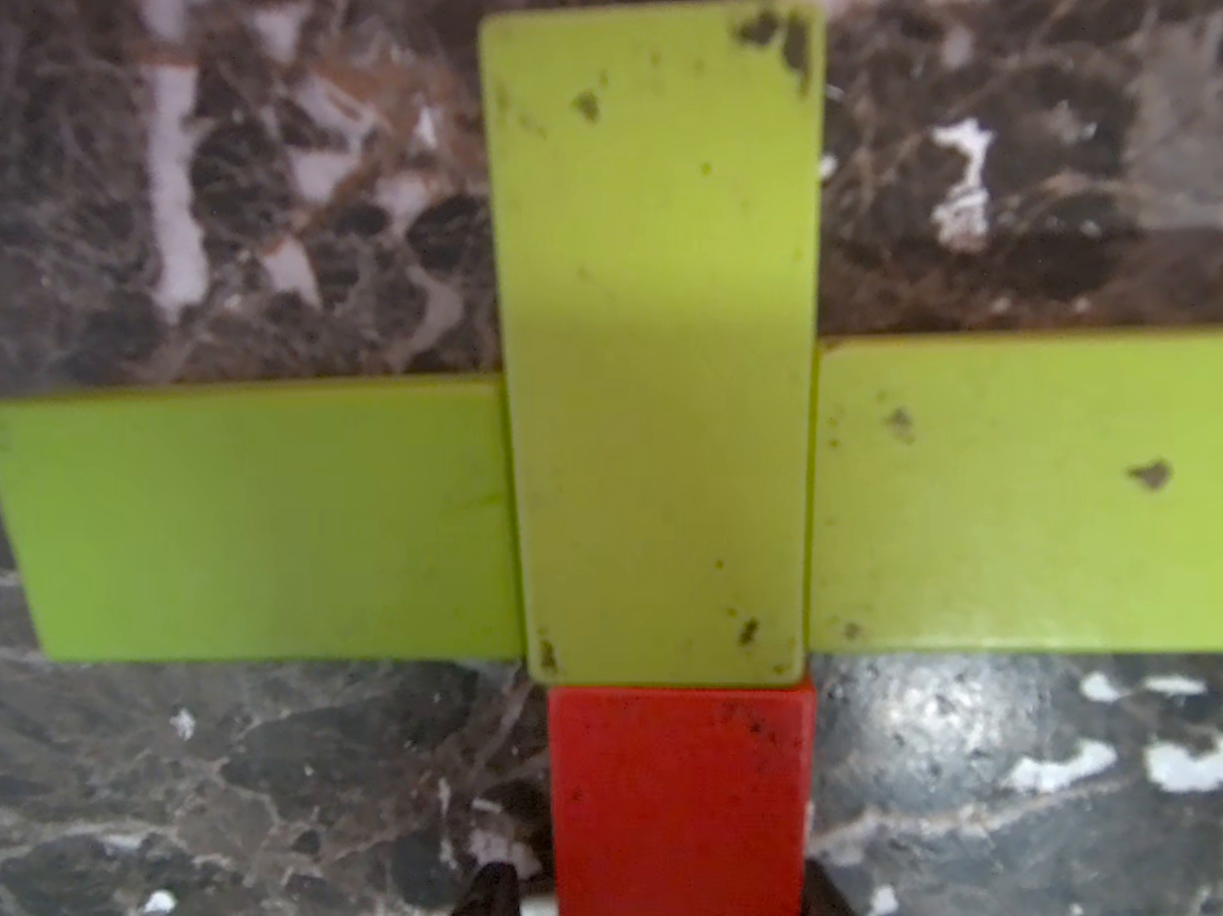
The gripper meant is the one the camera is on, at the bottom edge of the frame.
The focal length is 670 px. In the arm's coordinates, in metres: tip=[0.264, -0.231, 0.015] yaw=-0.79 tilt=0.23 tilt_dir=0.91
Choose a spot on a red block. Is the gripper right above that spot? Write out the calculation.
Red block: at (679, 785)
Spot straight below the gripper: (646, 895)
Error right in the image ≈ 0.004 m
Error up in the image ≈ 0.027 m
Image right, in the arm's axes = (cos(yaw), sin(yaw)) = (cos(-0.79), sin(-0.79)) = (0.704, -0.710)
Image up, in the arm's axes = (-sin(yaw), cos(yaw)) = (0.710, 0.704)
Move = error right * image right + error up * image up = 0.004 * (0.704, -0.710) + 0.027 * (0.710, 0.704) = (0.022, 0.016) m
New position = tip + move = (0.264, -0.231) + (0.022, 0.016) = (0.286, -0.215) m
Length of the move = sqrt(0.022^2 + 0.016^2) = 0.027 m
Lined up (within 0.02 m)? 0.027 >= 0.02, so no
